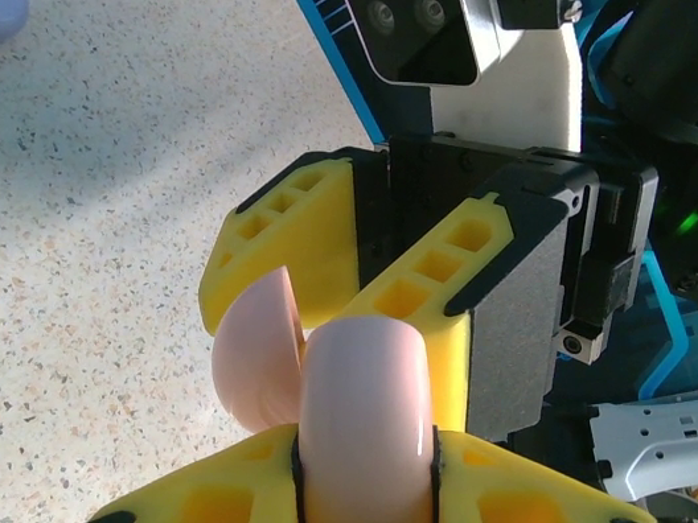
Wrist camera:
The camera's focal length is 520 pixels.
How far away does the charging case at pixel (357, 391) sit from the point where this was shot in m? Format: JSON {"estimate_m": 0.072}
Need depth of the surface at (208, 91) from the camera. (Unit: m) Format: JSON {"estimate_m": 0.374}
Give me the depth of the surface at (282, 303). (Unit: m) Format: JSON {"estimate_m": 0.101}
Which is the far one, the surface at (254, 206) or the surface at (306, 53)? Format: JSON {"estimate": "surface at (306, 53)"}
